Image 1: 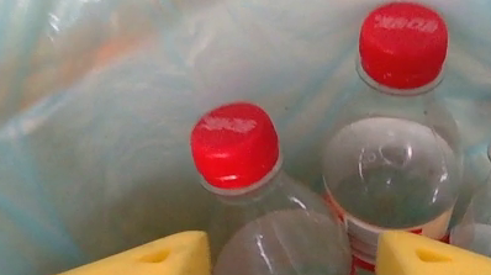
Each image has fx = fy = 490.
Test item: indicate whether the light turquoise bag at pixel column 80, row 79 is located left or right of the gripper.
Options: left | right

left

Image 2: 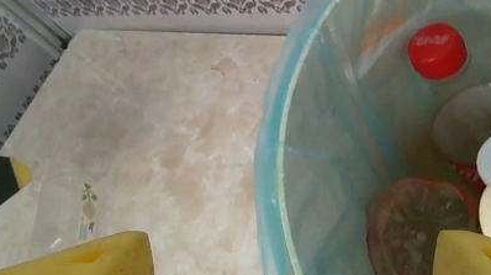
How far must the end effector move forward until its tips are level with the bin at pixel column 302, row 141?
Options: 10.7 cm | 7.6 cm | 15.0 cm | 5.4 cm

10.7 cm

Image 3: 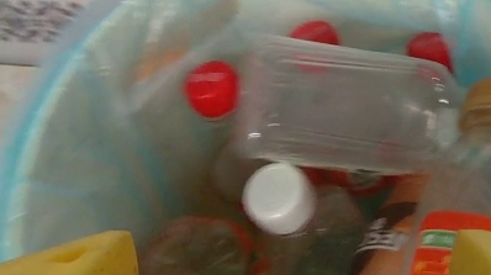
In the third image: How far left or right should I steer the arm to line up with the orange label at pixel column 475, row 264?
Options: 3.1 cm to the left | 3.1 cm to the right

3.1 cm to the right

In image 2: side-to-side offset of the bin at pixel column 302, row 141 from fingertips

0.5 cm to the right

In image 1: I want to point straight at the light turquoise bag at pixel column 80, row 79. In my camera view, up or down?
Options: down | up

up

